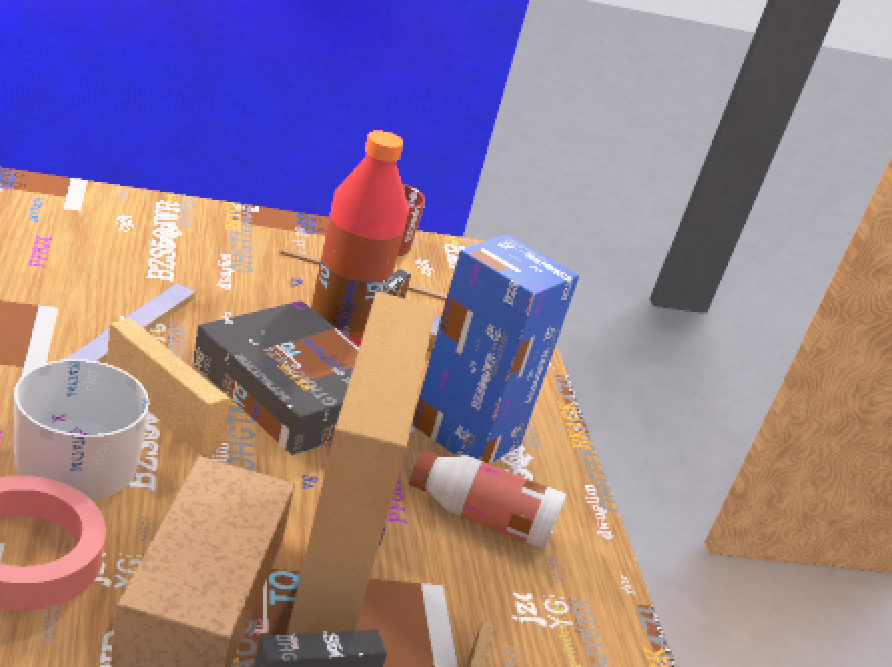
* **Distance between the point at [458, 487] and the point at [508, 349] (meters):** 0.113
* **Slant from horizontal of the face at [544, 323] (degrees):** 90
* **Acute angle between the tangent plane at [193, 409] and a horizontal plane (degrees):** 89
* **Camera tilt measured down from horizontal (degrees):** 30
